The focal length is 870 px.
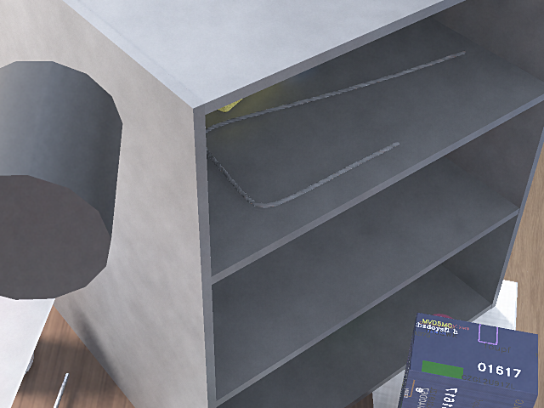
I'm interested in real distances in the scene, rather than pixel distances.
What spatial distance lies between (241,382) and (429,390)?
5.86 inches

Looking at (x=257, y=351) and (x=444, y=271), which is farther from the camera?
(x=444, y=271)

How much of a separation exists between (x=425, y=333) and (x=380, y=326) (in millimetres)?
197

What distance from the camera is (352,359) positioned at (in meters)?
0.868

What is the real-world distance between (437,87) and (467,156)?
0.476ft

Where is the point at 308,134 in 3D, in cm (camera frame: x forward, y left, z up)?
(68.3, -2.9, 5.4)

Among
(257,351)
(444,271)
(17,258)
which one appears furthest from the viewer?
(444,271)

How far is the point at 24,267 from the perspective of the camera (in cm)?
42.4

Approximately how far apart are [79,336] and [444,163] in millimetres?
410

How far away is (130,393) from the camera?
0.822m

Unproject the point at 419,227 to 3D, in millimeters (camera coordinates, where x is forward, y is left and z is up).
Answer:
(809, -137, -22)

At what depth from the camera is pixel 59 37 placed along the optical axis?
1.921ft

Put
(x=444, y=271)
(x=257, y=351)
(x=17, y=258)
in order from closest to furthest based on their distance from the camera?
(x=17, y=258) < (x=257, y=351) < (x=444, y=271)

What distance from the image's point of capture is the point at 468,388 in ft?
2.216

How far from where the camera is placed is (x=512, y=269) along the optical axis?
2163 millimetres

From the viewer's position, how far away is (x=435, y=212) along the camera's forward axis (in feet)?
2.703

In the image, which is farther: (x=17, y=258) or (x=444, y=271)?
(x=444, y=271)

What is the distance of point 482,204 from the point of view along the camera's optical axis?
2.737 ft

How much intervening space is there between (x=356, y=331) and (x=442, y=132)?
0.282m

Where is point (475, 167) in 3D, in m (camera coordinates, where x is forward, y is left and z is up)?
(0.856, -0.200, 0.036)

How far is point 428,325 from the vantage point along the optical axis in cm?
71.1

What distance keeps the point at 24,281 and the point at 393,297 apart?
1.842 ft
